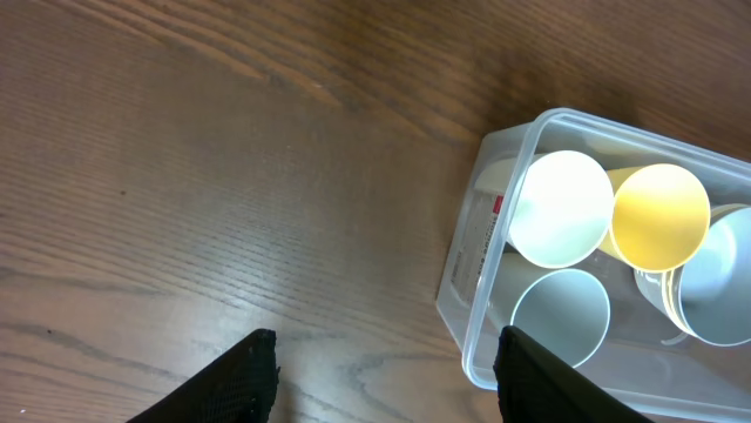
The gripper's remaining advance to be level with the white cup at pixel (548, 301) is 16.3 cm.
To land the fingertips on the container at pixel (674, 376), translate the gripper 28.1 cm to the right, 22.5 cm down and 18.3 cm forward.
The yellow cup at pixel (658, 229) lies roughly 27.3 cm from the fingertips.
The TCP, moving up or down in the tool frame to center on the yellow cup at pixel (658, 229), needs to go 6.0 cm down.
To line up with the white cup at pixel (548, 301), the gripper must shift right.
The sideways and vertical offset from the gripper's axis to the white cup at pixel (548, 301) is 13.2 cm to the right and 11.9 cm down.
